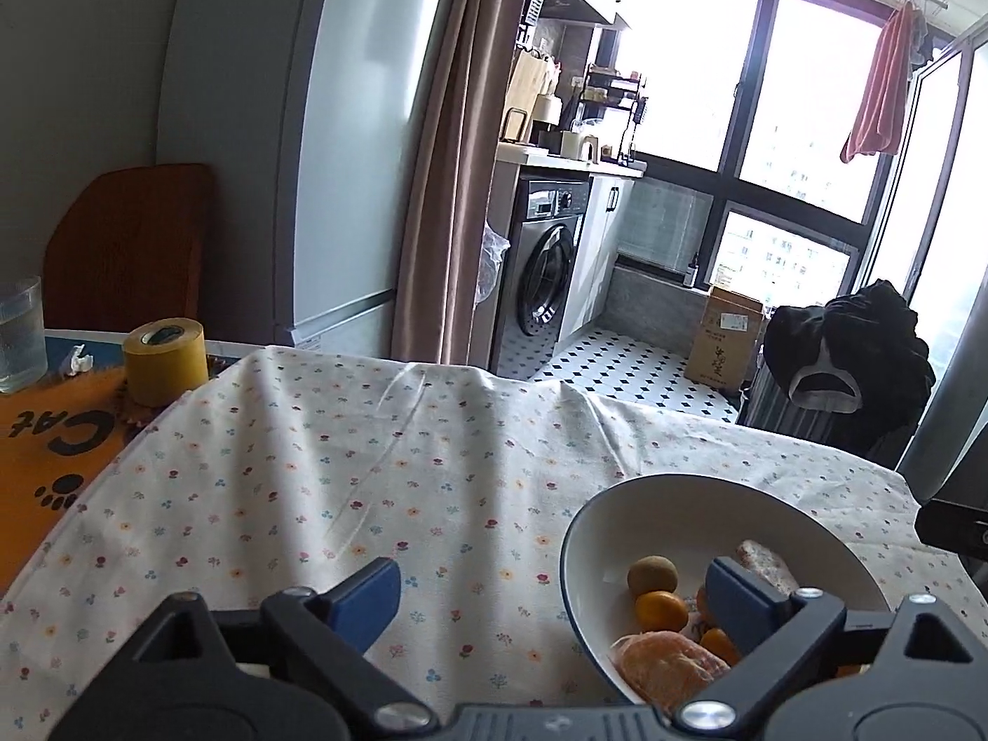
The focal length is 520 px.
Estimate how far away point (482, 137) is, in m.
1.06
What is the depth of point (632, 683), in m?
0.22
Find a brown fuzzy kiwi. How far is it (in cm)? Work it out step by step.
Pixel: (653, 575)
Edges: (627, 579), (677, 571)
Size in the image = √((677 − 627)² + (579 − 571)²) = 51 px
Real size ≈ 2.8 cm
Distance from the camera = focal length × real size / size in the image = 520 × 2.8 / 51 = 28.5 cm
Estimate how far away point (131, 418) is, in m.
0.32
